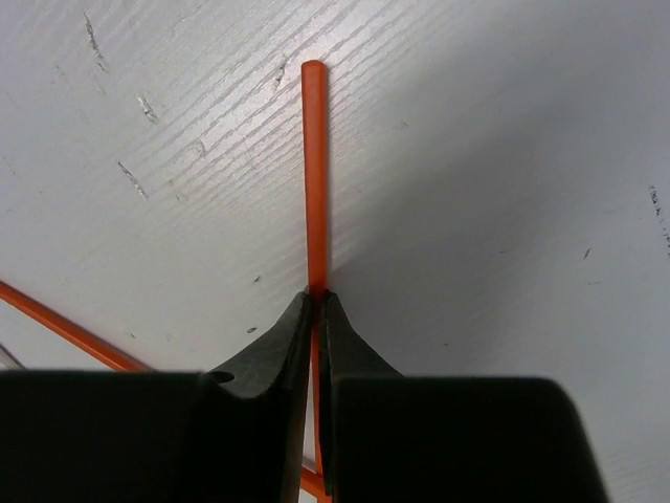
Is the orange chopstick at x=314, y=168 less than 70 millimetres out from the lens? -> No
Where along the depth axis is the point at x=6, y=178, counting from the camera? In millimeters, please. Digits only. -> 146
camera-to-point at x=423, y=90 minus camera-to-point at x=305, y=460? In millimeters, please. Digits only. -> 36
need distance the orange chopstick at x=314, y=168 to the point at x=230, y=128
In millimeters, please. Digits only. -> 30
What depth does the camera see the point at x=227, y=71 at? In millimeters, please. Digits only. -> 124
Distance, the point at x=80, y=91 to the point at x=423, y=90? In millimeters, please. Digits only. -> 110
